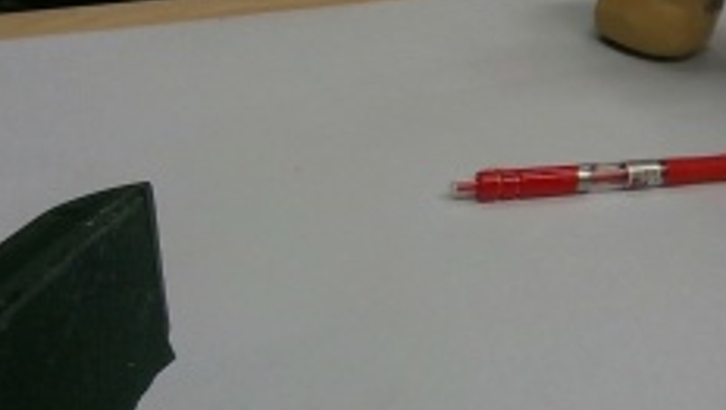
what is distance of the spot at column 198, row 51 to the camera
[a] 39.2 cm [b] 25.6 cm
a
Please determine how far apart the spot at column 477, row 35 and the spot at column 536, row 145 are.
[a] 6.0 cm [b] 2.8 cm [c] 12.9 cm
c
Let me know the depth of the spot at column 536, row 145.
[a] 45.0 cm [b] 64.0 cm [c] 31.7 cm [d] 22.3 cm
c
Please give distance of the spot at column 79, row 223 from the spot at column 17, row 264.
0.8 cm
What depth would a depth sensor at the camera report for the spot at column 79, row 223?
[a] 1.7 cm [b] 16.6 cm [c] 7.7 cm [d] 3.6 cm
c
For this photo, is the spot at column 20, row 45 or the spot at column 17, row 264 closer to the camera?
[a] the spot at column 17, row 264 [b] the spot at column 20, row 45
a
